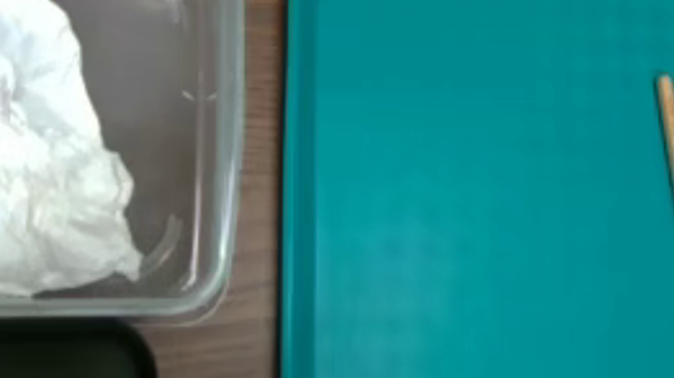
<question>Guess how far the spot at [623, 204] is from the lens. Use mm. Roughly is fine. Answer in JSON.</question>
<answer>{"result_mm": 425}</answer>
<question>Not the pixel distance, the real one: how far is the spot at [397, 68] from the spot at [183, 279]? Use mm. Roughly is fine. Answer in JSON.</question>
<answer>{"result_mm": 146}</answer>
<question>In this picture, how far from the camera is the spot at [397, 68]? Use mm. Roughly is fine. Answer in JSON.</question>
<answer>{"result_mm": 419}</answer>
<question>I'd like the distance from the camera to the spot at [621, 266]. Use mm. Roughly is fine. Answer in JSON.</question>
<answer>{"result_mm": 419}</answer>
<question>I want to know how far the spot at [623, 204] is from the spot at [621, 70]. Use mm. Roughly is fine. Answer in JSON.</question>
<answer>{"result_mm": 70}</answer>
